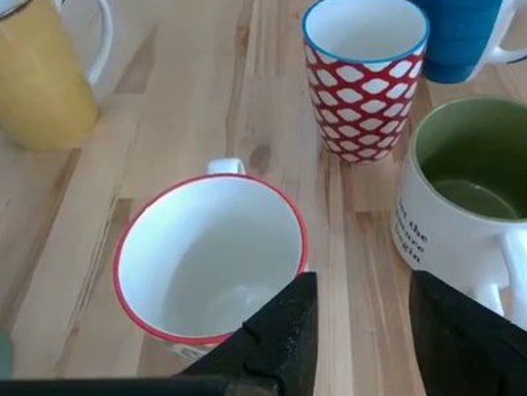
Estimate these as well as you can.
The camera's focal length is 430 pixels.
Query: Nearer to the end effector: the yellow mug near (x=8, y=56) or the red mug near (x=213, y=263)?
Result: The red mug
Query: How far across, left or right, is the olive-lined white mug near (x=493, y=188) from the jaws?
Result: Right 11 centimetres
Query: Robot, how far up or down in your own frame do you need to shift to line up with the red-and-white patterned mug near (x=367, y=75)?
Result: Up 4 centimetres
Query: what's the forward distance to the olive-lined white mug near (x=493, y=188) from the fingertips along the approach axis
Result: Roughly 21 centimetres
